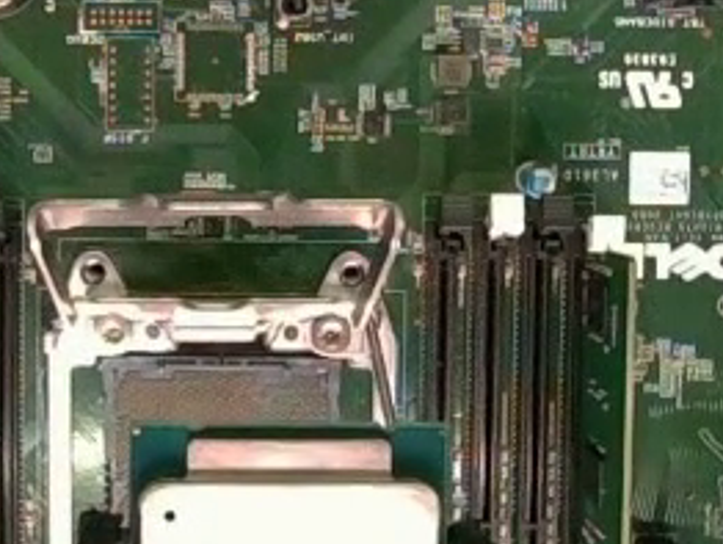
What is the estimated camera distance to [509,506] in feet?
0.819

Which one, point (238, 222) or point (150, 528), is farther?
point (238, 222)

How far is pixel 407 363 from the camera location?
0.245 m

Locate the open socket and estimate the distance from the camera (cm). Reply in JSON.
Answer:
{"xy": [213, 382], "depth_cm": 23.7}

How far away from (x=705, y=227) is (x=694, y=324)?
0.070 feet

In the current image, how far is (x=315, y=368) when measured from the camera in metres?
0.239

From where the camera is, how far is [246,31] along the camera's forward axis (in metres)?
0.233

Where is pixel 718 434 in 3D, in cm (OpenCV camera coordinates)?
(7.7, 3.5, 25.6)

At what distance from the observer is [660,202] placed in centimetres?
24.8

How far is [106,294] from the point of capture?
9.17 inches

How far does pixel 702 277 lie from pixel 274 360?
95 millimetres

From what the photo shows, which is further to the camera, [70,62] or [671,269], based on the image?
[671,269]

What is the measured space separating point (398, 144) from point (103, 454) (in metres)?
0.093

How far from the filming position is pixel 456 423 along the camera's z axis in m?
0.246

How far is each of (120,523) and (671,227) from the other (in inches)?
5.82

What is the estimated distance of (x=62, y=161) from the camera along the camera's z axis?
0.758ft

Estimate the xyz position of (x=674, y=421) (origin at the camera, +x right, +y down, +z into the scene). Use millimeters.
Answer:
(68, 32, 254)

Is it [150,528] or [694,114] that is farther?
[694,114]
